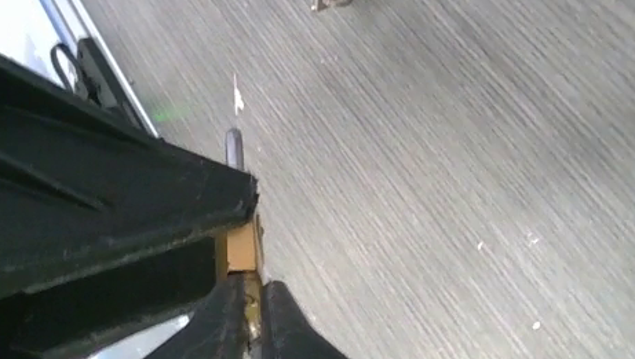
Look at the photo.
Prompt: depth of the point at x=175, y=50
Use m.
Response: 0.382 metres.

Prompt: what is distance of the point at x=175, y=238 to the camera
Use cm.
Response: 14.2 centimetres.

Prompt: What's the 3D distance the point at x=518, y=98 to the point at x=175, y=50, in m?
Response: 0.244 metres.

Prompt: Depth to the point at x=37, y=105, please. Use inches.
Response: 6.0 inches.

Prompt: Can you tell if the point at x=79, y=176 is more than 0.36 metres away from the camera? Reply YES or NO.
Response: NO.

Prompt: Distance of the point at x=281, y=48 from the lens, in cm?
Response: 29.6 centimetres.

